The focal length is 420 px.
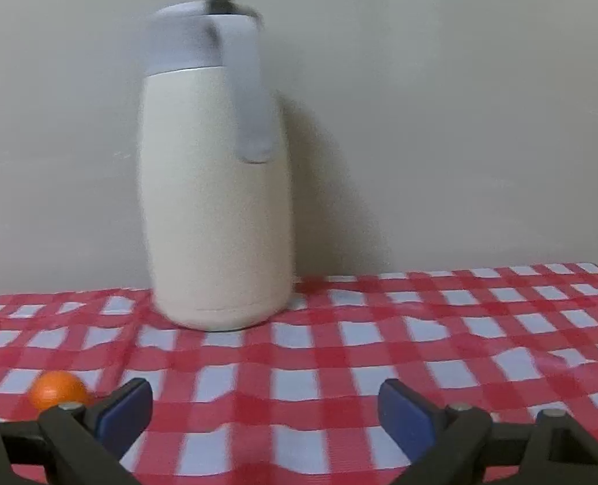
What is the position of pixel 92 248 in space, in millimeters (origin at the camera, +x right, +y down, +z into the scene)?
(-237, 3, 457)

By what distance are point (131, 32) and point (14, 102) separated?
161 millimetres

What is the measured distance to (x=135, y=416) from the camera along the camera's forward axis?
0.108m

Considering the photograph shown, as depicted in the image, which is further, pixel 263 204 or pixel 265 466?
pixel 263 204

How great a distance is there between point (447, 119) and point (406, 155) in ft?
0.211

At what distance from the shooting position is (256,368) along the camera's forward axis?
0.289 metres

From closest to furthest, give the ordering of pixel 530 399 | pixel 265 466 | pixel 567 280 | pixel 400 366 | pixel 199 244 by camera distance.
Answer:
pixel 265 466 < pixel 530 399 < pixel 400 366 < pixel 199 244 < pixel 567 280

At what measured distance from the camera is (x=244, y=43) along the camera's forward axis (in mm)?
258

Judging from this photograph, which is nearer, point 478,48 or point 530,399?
point 530,399

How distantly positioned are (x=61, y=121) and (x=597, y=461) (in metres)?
0.509

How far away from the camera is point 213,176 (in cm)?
31.0

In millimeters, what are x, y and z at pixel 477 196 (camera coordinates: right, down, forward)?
(208, -57, 470)

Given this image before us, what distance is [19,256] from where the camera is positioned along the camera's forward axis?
45.1 centimetres

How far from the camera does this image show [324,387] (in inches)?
10.80

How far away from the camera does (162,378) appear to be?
283mm

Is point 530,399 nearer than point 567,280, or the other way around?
point 530,399

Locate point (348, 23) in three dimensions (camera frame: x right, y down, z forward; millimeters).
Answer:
(55, -231, 408)

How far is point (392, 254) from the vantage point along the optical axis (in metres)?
0.481

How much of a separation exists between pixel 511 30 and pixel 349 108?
0.228 meters

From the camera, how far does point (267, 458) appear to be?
0.669 ft

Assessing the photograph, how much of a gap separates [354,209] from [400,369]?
214 millimetres

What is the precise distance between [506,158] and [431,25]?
0.570ft

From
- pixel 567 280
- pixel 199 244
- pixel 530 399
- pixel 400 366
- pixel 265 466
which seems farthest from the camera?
pixel 567 280
